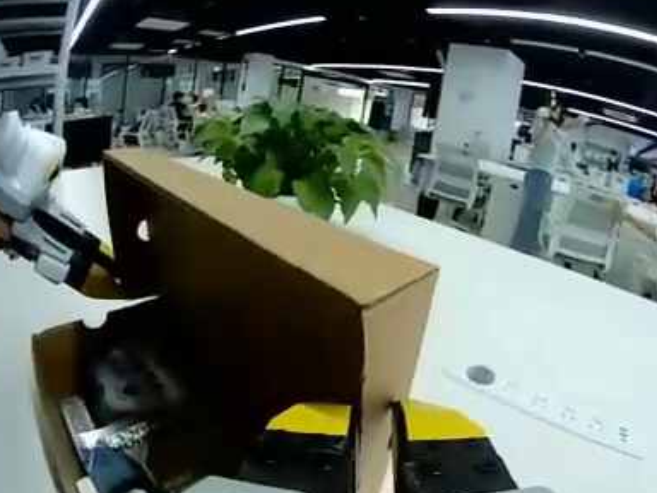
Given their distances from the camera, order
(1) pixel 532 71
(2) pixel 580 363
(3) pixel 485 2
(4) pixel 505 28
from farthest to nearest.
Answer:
(1) pixel 532 71, (4) pixel 505 28, (3) pixel 485 2, (2) pixel 580 363

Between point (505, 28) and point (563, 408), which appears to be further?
point (505, 28)

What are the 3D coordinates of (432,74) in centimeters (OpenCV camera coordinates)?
(164.0, -282.5, 527.6)

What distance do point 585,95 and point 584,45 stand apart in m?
1.236

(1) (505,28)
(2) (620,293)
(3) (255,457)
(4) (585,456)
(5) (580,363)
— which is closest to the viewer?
(3) (255,457)

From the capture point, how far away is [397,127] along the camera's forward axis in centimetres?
557.4

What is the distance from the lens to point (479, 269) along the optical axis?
759mm

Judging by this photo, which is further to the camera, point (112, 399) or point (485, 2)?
point (485, 2)

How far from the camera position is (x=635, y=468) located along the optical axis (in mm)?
233

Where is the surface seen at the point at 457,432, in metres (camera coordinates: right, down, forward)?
(0.031, 0.048, 0.079)

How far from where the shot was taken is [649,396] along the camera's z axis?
0.338 metres

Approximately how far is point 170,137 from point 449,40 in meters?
4.986

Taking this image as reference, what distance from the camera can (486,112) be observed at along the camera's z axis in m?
4.945

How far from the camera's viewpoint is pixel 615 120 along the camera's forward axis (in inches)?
171.03

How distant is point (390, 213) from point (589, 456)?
0.917 meters

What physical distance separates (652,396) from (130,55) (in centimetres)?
732.7

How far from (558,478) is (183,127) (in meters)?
6.688

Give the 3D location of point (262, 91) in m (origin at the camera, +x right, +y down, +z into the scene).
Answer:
(-1.172, -2.592, 5.673)

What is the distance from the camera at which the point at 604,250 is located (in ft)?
6.642

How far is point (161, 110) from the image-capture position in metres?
5.545

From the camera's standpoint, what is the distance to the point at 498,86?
4.786 m

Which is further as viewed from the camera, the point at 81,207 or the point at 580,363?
the point at 81,207

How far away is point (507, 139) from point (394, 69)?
215.6 centimetres
